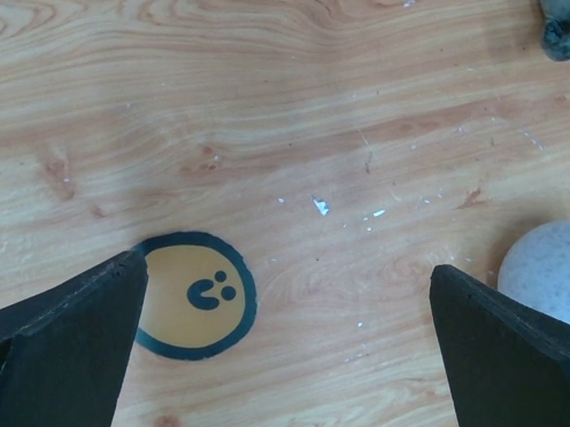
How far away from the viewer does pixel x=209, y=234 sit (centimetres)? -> That's 32.2cm.
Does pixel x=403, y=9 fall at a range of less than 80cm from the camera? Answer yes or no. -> Yes
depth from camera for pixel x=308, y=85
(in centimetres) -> About 33.6cm.
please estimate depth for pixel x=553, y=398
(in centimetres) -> About 7.8cm from the camera.
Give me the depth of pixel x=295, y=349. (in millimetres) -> The depth is 336mm.
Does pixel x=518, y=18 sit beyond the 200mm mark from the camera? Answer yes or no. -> Yes
